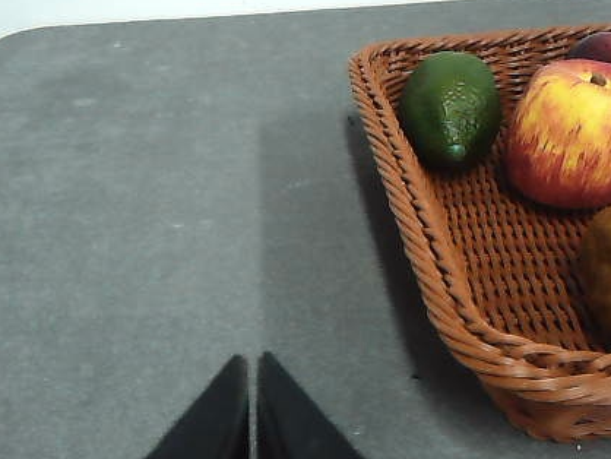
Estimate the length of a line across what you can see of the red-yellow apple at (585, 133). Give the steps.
Real span ~ 7.3 cm
Endpoints: (567, 206), (603, 63)
Apparent span = sqrt((603 - 567)**2 + (206 - 63)**2) = 147 px
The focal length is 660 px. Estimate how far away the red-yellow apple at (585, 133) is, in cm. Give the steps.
Depth = focal length * real span / apparent span = 660 * 7.3 / 147 = 32.8 cm
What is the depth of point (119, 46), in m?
0.647
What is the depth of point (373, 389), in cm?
26.7
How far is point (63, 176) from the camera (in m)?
0.430
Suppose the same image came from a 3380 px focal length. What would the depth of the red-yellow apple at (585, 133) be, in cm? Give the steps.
Depth = focal length * real span / apparent span = 3380 * 7.3 / 147 = 167.9 cm
